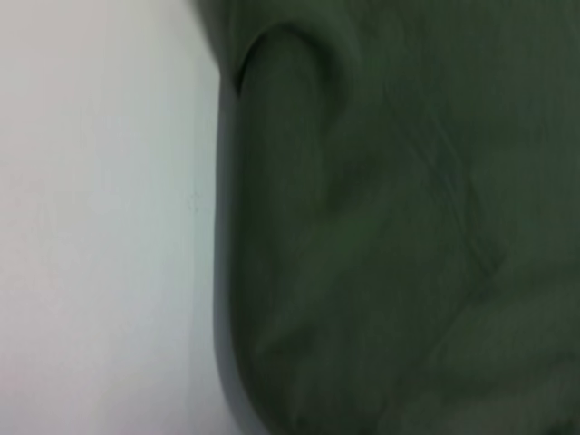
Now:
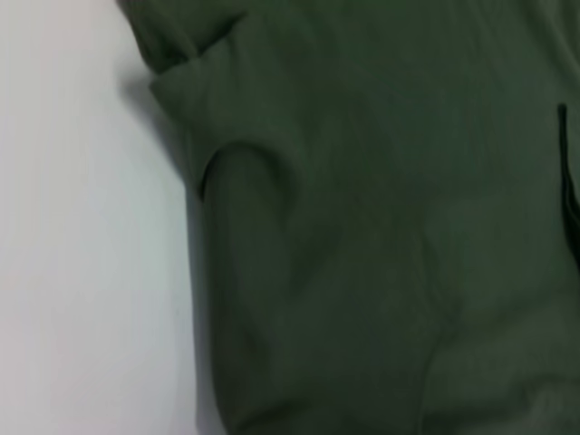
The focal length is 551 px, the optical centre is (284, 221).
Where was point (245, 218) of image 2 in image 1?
[285, 119]
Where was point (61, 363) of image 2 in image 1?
[61, 247]
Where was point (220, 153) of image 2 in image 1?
[266, 38]
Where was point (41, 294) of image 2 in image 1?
[45, 163]
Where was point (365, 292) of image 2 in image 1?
[402, 228]
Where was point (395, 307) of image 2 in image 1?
[430, 250]
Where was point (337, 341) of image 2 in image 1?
[366, 275]
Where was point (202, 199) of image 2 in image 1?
[238, 91]
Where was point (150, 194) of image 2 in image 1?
[181, 74]
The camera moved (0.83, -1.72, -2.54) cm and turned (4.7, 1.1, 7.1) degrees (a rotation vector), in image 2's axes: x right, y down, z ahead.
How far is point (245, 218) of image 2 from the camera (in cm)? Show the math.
Same point in image 1: (285, 119)
Lens distortion: small
With the camera's turn undone = (285, 119) rotated by (-4.7, -1.1, -7.1) degrees = (265, 166)
Disparity in y = 166 - 218 = -52 px
Pixels from centre = 166 - 221 = -55 px
Depth = (focal length · move down - pixels from centre · move ahead) / disparity = (551 · (-1.72) - (-55) · (-2.54)) / (-52) = (-947.72 - 139.7) / (-52) = -1087.42 / (-52) = 20.9 cm
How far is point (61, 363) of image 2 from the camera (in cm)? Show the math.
Same point in image 1: (61, 247)
Lens distortion: small
With the camera's turn undone = (61, 247) rotated by (-4.7, -1.1, -7.1) degrees = (54, 321)
Disparity in y = 321 - 363 = -42 px
Pixels from centre = 321 - 221 = 100 px
Depth = (focal length · move down - pixels from centre · move ahead) / disparity = (551 · (-1.72) - 100 · (-2.54)) / (-42) = (-947.72 - (-254)) / (-42) = -693.72 / (-42) = 16.5 cm
